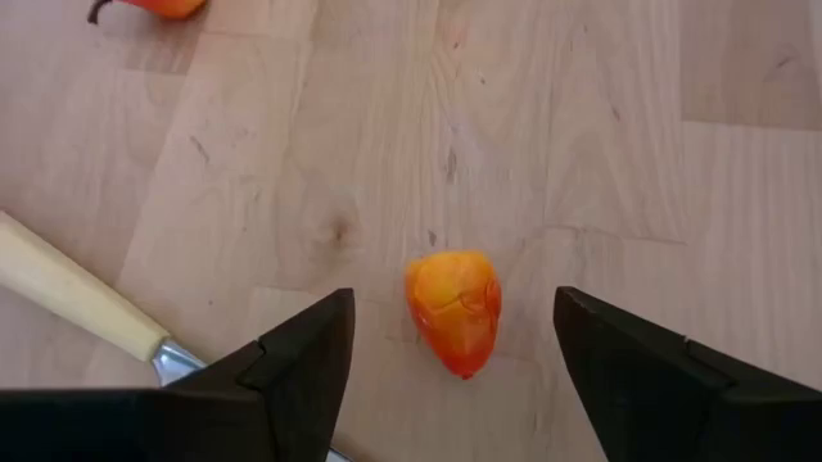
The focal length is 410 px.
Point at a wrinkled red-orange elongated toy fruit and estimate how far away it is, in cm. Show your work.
Location: (452, 284)
Endpoints: (440, 253), (479, 370)
Size in pixels = sqrt((479 - 440)^2 + (370 - 253)^2) = 123 px
True size: about 3.4 cm
Depth = focal length * true size / size in pixels = 410 * 3.4 / 123 = 11.3 cm
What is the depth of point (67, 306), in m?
0.127
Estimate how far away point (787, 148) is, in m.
0.143
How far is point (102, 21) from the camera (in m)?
0.172
